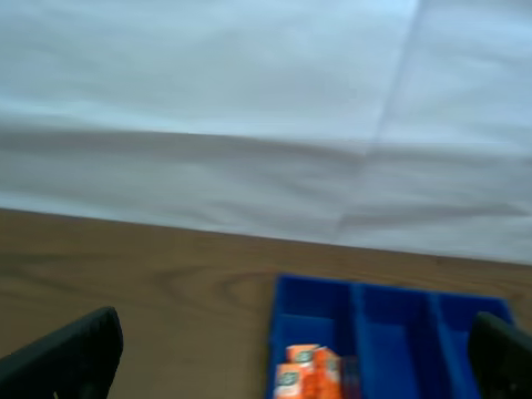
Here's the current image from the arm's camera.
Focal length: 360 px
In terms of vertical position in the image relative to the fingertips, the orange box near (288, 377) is further down.
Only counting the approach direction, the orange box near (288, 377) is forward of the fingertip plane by 197 mm.
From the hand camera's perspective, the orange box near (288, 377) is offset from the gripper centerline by 280 mm down.
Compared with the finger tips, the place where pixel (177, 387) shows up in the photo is lower.
